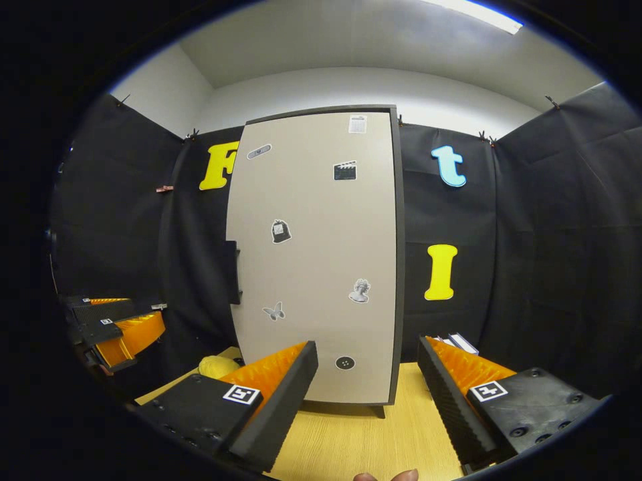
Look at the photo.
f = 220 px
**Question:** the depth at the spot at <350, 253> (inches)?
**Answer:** About 15.3 inches from the camera.

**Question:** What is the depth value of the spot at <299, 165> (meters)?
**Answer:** 0.430 meters from the camera.

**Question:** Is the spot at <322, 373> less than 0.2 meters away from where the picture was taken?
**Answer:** no

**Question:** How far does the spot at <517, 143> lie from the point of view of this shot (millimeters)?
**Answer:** About 612 millimeters from the camera.

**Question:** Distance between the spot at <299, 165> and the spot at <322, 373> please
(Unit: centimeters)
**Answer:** About 52.0 centimeters apart.

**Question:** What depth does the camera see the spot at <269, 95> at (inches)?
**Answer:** I'd say 42.0 inches.

